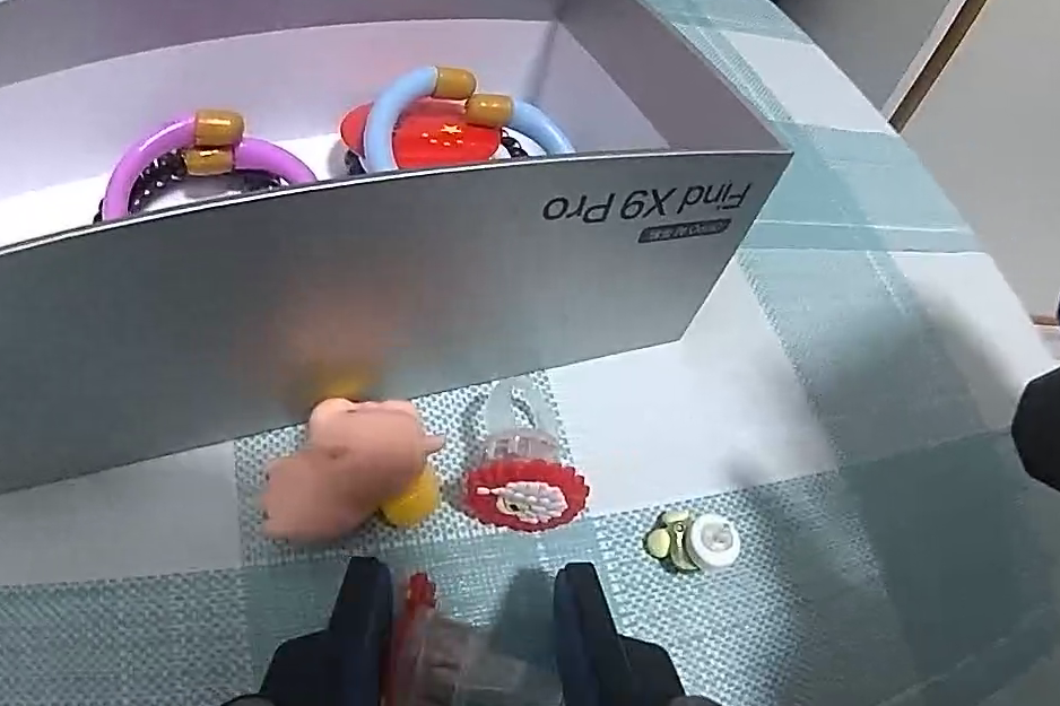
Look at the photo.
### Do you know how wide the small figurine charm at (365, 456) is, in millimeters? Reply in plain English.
Somewhere near 31 mm.

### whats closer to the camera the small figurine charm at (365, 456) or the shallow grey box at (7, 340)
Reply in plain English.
The shallow grey box is closest.

